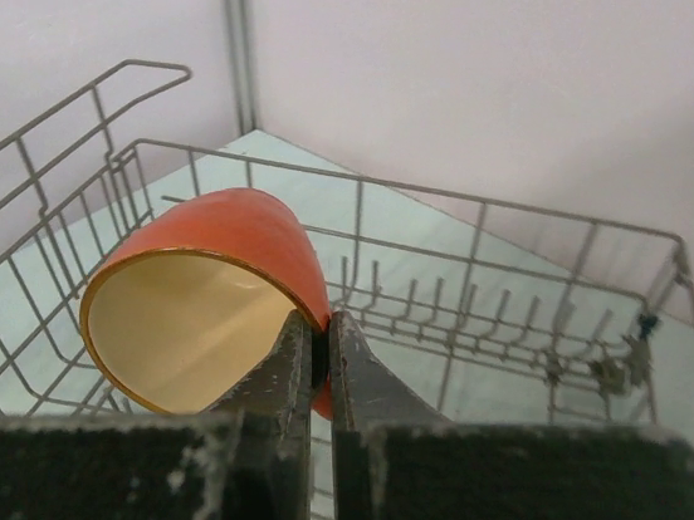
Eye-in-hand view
[request] What's the distance to the mug located at (201, 284) from the camera position, in cm? No need to be exact.
[reply] 17 centimeters
[request] What's the distance to the spot at pixel (156, 163) from the camera position, in cm? No need to be exact.
[reply] 80 centimeters
[request] What's the distance to the spot at pixel (182, 318) from the camera position, in cm? No need to be exact.
[reply] 16 centimeters
[request] What's the distance to the spot at pixel (196, 50) from the camera position, in cm? No need to be exact.
[reply] 77 centimeters
[request] What's the distance to the spot at pixel (169, 104) from the camera position, in cm? No need to be exact.
[reply] 77 centimeters
